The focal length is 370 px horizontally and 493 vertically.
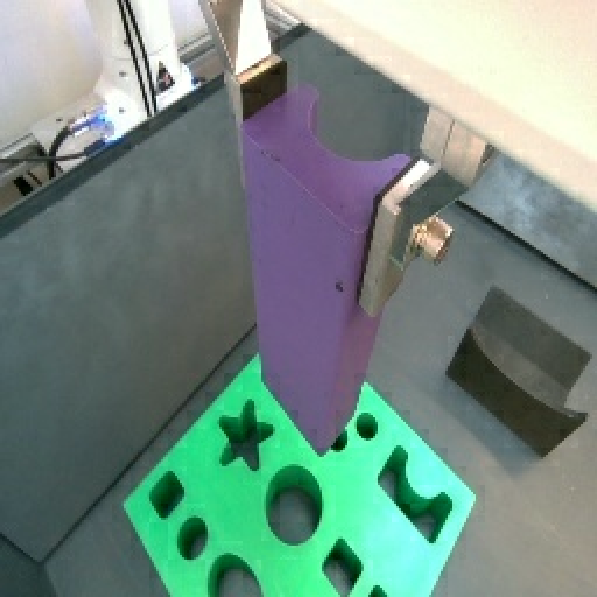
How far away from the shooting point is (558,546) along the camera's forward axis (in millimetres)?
356

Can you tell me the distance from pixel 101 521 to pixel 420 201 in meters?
0.399

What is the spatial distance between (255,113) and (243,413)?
277mm

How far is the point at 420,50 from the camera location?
7.1 cm

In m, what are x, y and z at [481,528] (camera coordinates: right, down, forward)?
(0.192, 0.172, 0.364)

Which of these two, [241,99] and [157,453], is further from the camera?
[157,453]

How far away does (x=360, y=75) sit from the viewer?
1.865 feet

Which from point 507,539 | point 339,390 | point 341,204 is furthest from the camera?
point 507,539

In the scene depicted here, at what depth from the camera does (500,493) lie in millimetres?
380

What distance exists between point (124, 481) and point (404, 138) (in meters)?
0.567

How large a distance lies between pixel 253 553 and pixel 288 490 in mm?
74

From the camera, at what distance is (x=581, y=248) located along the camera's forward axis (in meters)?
0.502

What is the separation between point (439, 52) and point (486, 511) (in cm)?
40.1

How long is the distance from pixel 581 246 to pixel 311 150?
1.771 feet

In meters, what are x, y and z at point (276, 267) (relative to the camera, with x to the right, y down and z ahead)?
(-0.007, -0.012, 0.168)

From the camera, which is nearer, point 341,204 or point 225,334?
point 341,204

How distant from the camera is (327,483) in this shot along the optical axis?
0.337 meters

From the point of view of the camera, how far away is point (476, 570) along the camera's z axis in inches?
13.64

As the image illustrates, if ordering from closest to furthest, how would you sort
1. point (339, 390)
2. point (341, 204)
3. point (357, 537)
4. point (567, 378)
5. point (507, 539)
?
point (341, 204) < point (339, 390) < point (357, 537) < point (507, 539) < point (567, 378)

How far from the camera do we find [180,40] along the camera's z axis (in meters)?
0.850

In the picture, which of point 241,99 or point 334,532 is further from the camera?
point 334,532

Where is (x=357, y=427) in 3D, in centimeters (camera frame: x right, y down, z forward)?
(7.0, 10.1, 38.6)

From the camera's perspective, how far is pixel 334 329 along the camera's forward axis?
0.153 m
